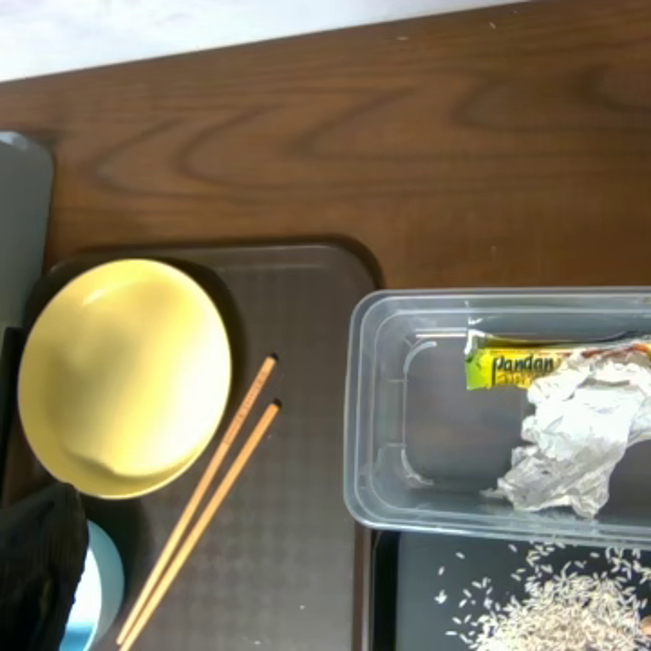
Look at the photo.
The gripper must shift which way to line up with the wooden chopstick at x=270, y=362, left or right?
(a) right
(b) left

(b)

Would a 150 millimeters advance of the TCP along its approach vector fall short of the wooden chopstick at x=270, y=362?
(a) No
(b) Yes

(b)

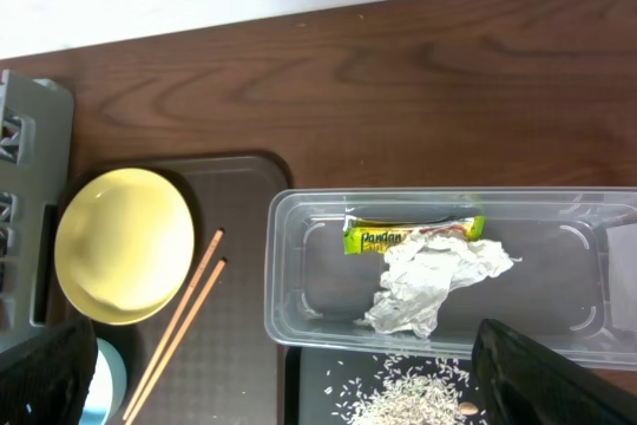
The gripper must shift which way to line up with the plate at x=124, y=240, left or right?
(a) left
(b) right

(a)

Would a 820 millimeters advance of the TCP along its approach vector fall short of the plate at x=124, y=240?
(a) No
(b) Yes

(a)

